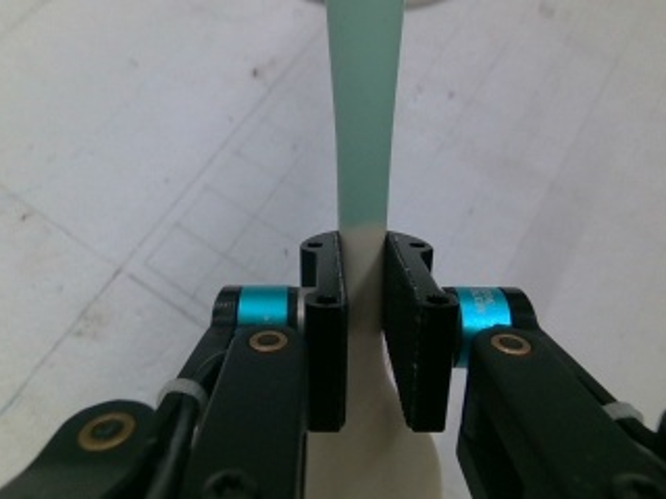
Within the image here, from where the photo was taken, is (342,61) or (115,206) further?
(115,206)

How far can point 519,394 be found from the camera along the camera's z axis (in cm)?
5.8

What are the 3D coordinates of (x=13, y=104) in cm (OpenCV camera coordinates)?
(-14.3, -6.5, 19.6)

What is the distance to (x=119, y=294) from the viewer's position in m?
0.167

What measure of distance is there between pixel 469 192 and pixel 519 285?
43 mm

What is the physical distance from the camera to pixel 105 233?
0.576 ft

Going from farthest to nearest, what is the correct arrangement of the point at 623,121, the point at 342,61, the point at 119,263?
1. the point at 623,121
2. the point at 119,263
3. the point at 342,61

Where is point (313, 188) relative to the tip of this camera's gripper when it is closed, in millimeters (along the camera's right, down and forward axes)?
(-14, -33, 72)

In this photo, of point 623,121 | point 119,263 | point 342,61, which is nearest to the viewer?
point 342,61

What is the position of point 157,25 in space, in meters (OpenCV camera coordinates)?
(-0.085, -0.108, 0.215)

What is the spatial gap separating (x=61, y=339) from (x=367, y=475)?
12.3cm

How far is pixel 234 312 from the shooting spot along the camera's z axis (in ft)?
0.263

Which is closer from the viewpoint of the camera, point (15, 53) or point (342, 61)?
point (342, 61)

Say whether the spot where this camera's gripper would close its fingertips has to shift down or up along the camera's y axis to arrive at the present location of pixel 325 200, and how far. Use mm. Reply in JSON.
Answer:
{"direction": "up", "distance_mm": 27}

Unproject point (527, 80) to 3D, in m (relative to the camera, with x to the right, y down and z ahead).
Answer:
(0.089, -0.078, 0.209)

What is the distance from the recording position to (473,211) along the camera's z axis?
0.607 ft

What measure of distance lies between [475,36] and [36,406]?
0.241 metres

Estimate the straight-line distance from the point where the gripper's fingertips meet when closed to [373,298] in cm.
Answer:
1.9

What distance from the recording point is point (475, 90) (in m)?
0.207

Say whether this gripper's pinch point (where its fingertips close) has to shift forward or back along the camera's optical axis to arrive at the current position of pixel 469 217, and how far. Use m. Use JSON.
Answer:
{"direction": "forward", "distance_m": 0.070}

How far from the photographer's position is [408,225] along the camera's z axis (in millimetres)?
182

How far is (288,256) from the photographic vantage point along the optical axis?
17.5 centimetres

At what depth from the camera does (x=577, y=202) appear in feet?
0.617

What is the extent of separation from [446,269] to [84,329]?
5.40 inches

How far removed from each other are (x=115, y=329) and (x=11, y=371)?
0.124 feet

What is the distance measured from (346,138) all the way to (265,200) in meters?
0.101

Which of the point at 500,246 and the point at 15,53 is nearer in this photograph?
the point at 500,246
